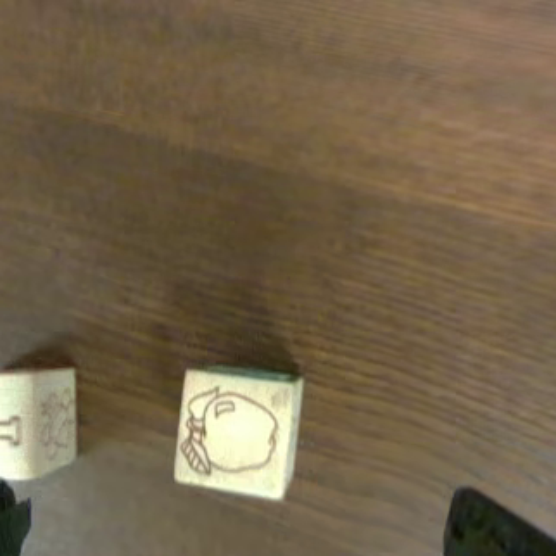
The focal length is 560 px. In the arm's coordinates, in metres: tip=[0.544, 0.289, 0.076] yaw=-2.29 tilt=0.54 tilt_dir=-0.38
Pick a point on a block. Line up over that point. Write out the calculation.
Block: pixel (240, 403)
Spot straight below the gripper: (268, 460)
Error right in the image ≈ -0.008 m
Error up in the image ≈ 0.015 m
Image right, in the arm's axes = (cos(yaw), sin(yaw)) = (cos(-2.29), sin(-2.29)) = (-0.659, -0.752)
Image up, in the arm's axes = (-sin(yaw), cos(yaw)) = (0.752, -0.659)
Move = error right · image right + error up · image up = -0.008 · (-0.659, -0.752) + 0.015 · (0.752, -0.659) = (0.017, -0.004) m
New position = tip + move = (0.544, 0.289) + (0.017, -0.004) = (0.561, 0.285) m
Distance to move = √(0.017² + (-0.004)²) = 0.017 m
Already lined up (within 0.02 m)? 0.017 < 0.02, so yes
